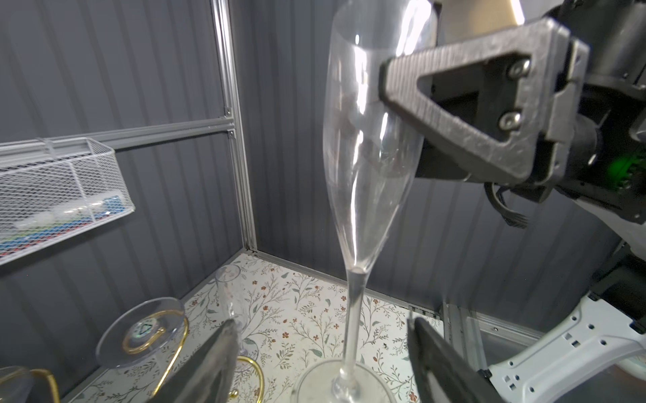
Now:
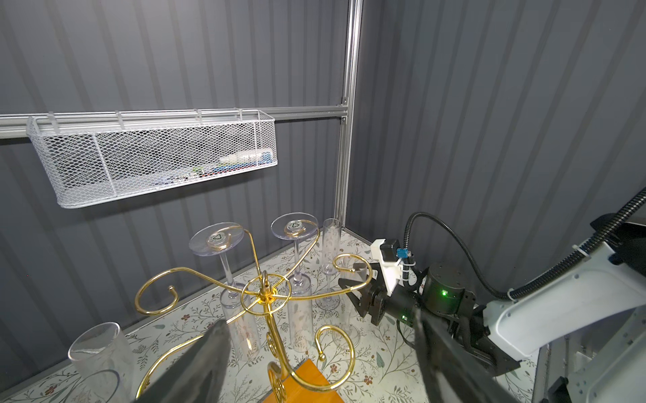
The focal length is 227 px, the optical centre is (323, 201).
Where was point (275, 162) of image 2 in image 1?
[129, 209]
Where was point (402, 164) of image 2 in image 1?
[303, 176]
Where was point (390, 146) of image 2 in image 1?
[288, 158]
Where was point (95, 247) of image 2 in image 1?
out of view
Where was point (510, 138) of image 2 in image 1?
hidden
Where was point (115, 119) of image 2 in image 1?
out of view
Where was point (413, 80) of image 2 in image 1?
[298, 88]
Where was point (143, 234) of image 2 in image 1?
out of view
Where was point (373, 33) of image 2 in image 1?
[246, 34]
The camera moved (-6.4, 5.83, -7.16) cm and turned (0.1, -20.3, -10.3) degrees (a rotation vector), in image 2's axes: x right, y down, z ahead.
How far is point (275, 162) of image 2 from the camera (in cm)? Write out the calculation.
Same point in image 1: (129, 209)
Lens distortion: small
Corrected for the turn = (129, 209) rotated by (-0.1, 20.3, 10.3) degrees = (240, 186)
Parallax in x = 240 - 275 = -35 px
Pixels from centre = 240 - 323 = -83 px
Depth = (focal length * move right - pixels from centre * move ahead) / parallax = (227 * (-6.4) - (-83) * (-7.16)) / (-35) = (-1452.8 - 594.28) / (-35) = -2047.08 / (-35) = 58.5 cm
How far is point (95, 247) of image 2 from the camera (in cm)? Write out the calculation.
Same point in image 1: out of view, so can't triangulate
Depth: about 48.3 cm
